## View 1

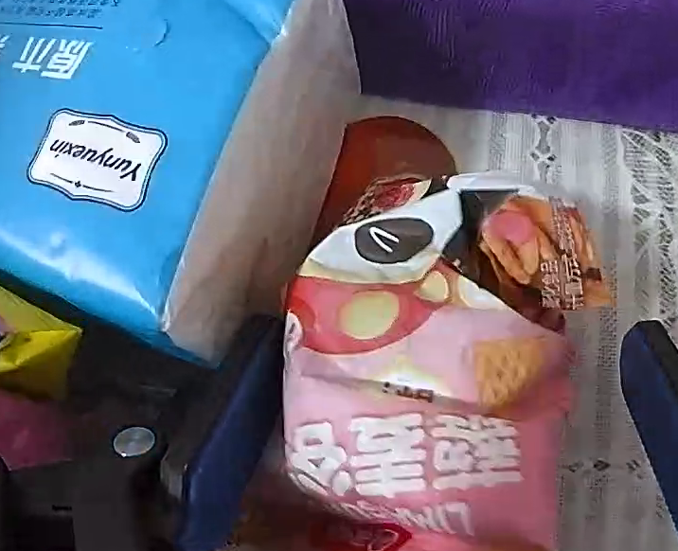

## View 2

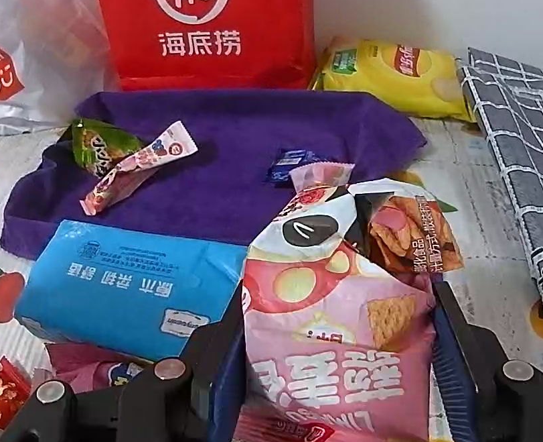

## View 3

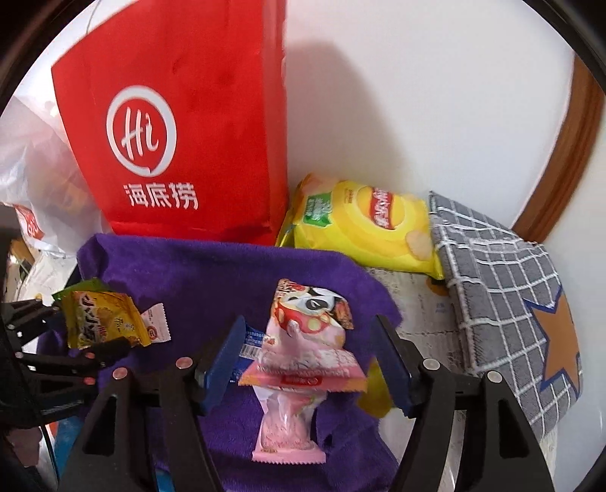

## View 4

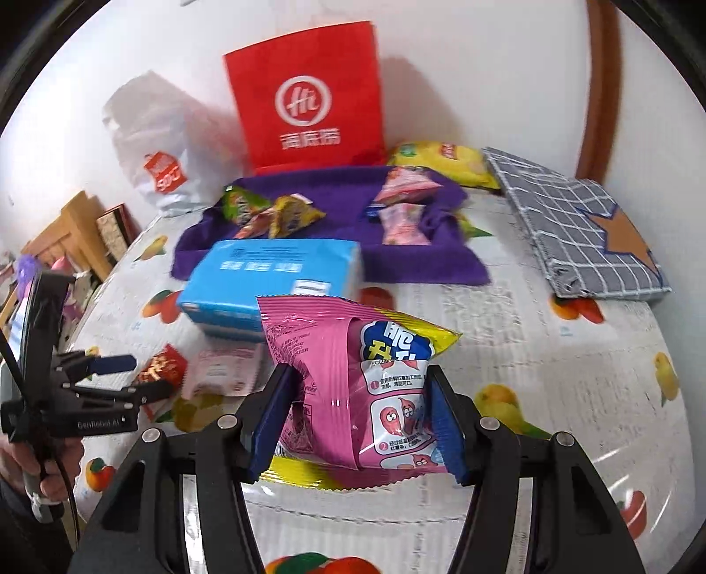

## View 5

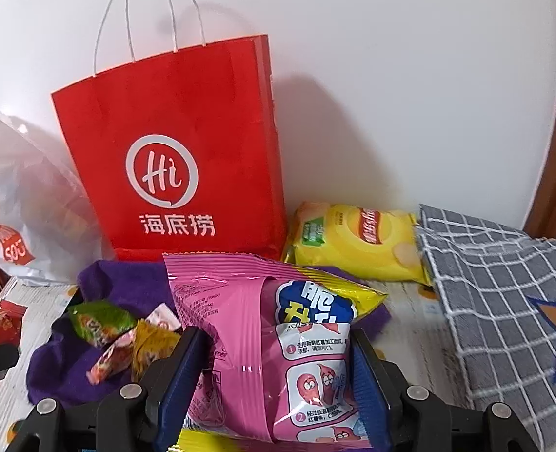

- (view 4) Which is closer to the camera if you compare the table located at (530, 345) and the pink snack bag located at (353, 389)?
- The pink snack bag
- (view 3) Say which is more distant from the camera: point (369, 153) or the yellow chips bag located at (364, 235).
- Point (369, 153)
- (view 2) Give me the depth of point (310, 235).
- 10.4 cm
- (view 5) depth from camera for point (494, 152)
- 36.3 cm
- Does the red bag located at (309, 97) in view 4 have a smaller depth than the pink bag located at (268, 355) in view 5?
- No
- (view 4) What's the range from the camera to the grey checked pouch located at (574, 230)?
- 28.1 cm
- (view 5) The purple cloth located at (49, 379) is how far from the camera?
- 23.0 cm
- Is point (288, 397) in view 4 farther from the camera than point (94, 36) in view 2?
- No
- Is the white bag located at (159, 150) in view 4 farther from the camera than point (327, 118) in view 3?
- Yes
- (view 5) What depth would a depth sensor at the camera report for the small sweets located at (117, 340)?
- 27.0 cm
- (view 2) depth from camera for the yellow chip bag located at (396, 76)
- 41.6 cm
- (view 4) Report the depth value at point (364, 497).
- 14.4 cm
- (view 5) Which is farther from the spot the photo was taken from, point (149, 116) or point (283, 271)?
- Point (149, 116)
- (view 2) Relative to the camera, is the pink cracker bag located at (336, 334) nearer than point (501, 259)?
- Yes
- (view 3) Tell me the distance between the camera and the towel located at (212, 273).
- 22.9 cm
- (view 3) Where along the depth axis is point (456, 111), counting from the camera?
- 21.0 cm
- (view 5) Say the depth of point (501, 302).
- 28.1 cm
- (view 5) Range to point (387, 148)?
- 38.4 cm
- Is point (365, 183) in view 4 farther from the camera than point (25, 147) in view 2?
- No
